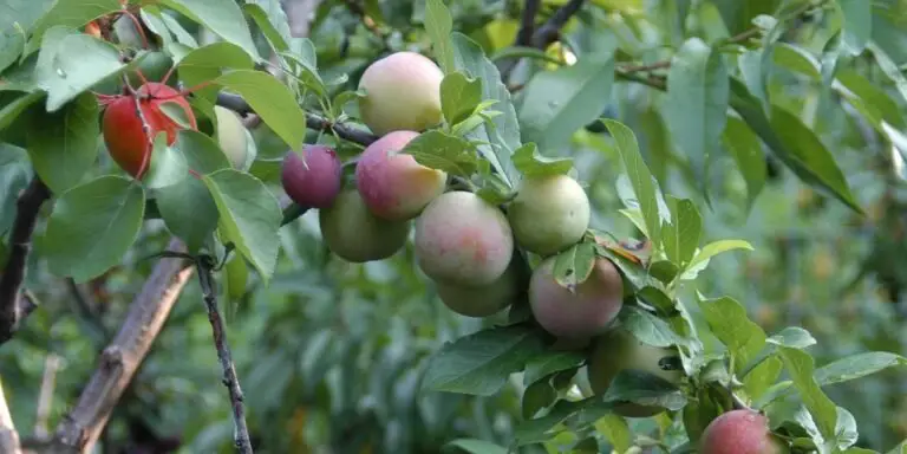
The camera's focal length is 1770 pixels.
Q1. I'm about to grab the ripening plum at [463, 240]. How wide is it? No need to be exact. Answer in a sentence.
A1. That'd be about 4cm.

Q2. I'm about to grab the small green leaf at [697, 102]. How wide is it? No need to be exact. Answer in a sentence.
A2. That'd be about 3cm.

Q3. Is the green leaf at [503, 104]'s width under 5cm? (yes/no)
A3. yes

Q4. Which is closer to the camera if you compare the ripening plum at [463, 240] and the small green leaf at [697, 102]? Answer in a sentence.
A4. The ripening plum is closer to the camera.

